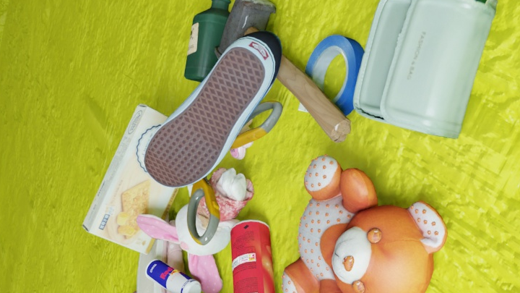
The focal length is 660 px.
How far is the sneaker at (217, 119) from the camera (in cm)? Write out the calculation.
Edges: (280, 42), (150, 176)
True size across the line of sight ~ 22.5 cm
Size in pixels = sqrt((280 - 150)**2 + (176 - 42)**2) = 187 px
Distance from the camera = focal length * true size / size in pixels = 660 * 22.5 / 187 = 79.4 cm
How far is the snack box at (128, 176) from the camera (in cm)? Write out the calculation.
Edges: (166, 116), (109, 241)
True size across the line of sight ~ 20.9 cm
Size in pixels = sqrt((166 - 109)**2 + (241 - 116)**2) = 137 px
Distance from the camera = focal length * true size / size in pixels = 660 * 20.9 / 137 = 100.7 cm
